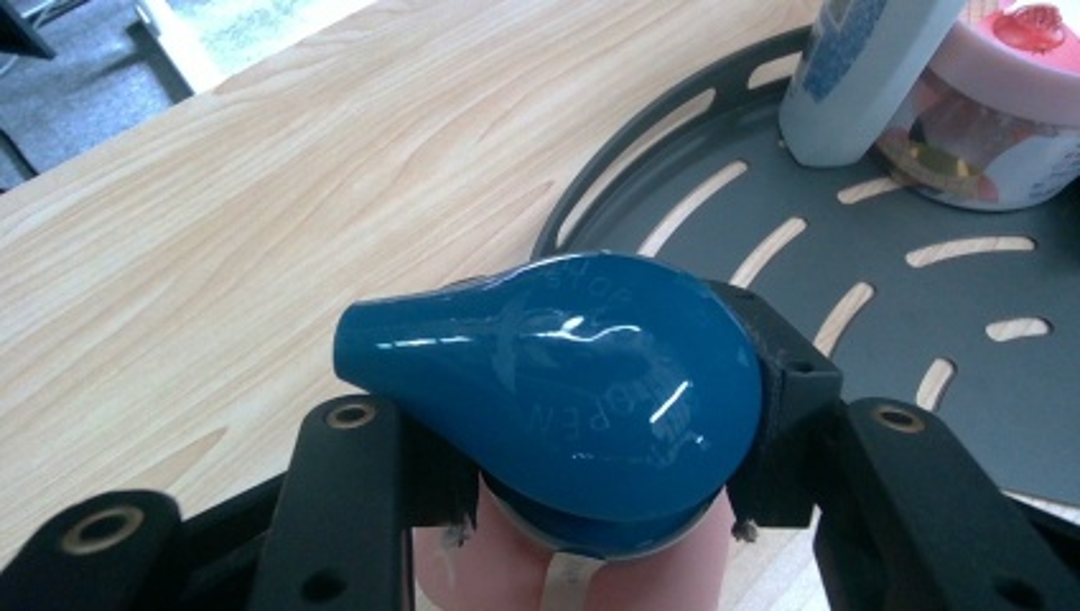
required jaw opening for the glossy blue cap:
4.8 centimetres
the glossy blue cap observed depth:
7.3 centimetres
